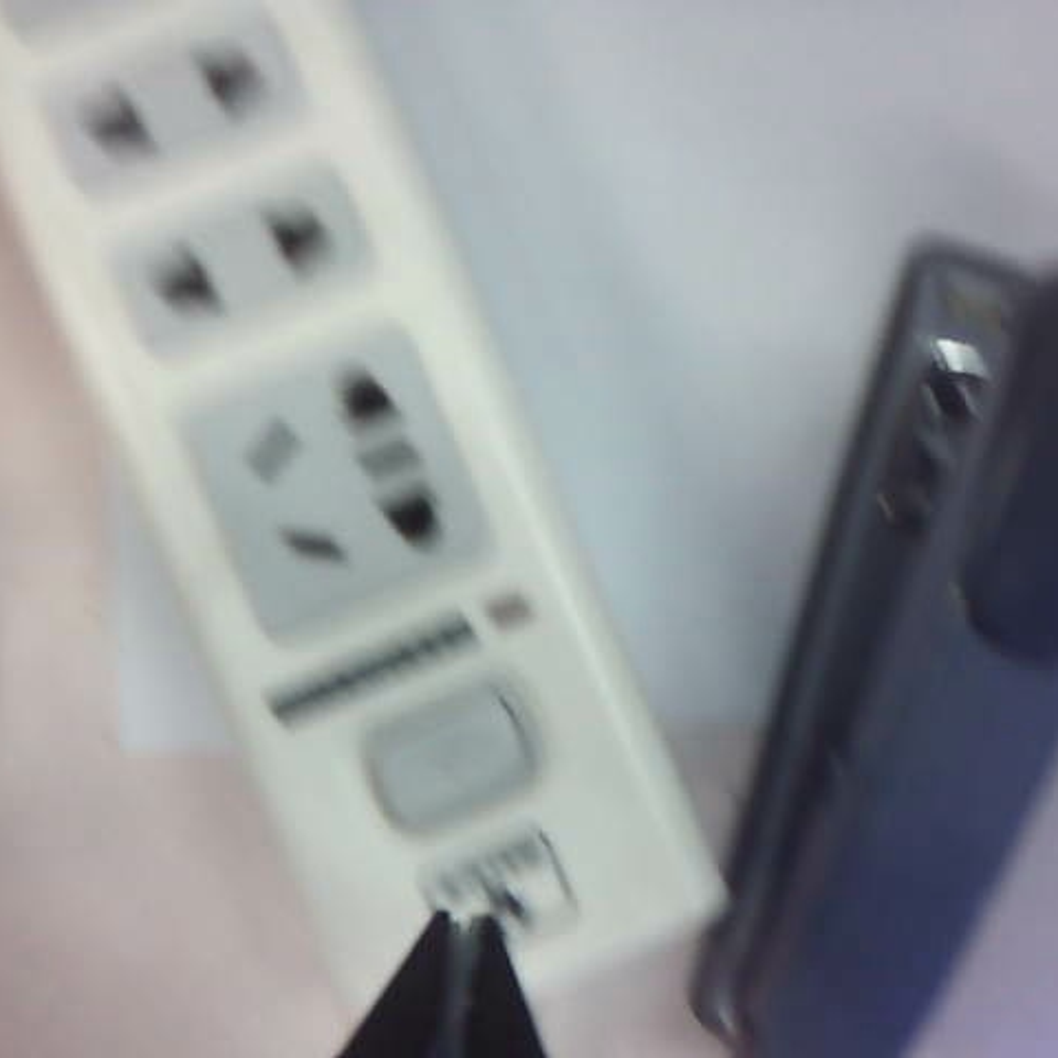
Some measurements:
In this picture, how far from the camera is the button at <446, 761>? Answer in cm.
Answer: about 13.6 centimetres
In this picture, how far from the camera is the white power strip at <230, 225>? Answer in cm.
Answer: about 13.8 centimetres
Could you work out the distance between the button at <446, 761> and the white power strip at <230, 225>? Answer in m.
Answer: about 0.079 metres
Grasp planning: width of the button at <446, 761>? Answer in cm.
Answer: about 2.1 centimetres
